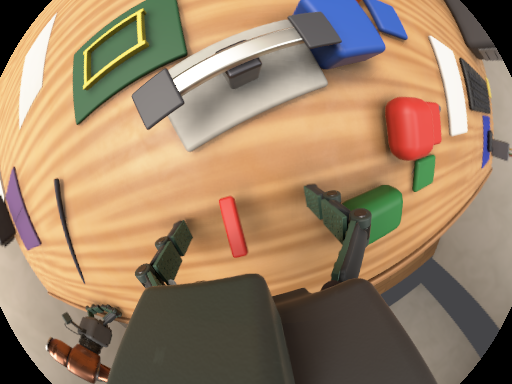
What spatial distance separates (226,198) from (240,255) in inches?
2.01

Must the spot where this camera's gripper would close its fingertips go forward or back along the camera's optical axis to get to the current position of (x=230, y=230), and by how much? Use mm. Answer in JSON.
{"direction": "back", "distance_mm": 29}

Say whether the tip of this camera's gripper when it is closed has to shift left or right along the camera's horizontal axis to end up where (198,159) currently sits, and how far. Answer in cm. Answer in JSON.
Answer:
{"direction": "left", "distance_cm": 4.7}

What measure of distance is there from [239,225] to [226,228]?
0.038 ft

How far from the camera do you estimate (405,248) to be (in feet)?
0.798

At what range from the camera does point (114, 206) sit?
169 millimetres

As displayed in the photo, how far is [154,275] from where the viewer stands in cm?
9.6

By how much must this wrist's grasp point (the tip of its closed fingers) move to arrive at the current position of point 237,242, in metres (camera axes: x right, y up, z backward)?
(-0.005, -0.019, 0.031)

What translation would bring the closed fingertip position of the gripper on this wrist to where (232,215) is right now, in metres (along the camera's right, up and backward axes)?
(-0.009, 0.004, 0.027)

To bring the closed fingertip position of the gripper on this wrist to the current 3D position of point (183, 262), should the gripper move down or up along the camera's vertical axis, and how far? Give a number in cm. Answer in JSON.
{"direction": "down", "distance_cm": 7.2}

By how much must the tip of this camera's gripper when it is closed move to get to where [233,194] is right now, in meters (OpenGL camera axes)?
(-0.012, 0.021, -0.006)

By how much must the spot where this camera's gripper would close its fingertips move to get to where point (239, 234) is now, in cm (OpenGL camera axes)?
(-0.3, -1.2, 3.0)

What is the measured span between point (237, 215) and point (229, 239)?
0.022m

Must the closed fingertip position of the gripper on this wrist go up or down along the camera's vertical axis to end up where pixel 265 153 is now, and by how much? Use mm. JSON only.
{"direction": "up", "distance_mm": 62}

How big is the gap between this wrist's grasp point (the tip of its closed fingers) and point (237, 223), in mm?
28

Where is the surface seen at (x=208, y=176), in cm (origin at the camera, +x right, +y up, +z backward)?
(-4.9, 1.6, -16.8)

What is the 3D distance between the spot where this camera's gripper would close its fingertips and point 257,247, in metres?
0.055

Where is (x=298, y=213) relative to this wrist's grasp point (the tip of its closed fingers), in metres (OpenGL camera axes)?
(0.060, -0.001, -0.019)

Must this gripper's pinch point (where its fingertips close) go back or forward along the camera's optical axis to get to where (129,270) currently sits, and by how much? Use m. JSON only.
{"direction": "forward", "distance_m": 0.035}

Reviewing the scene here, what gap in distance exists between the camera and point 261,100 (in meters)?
0.138
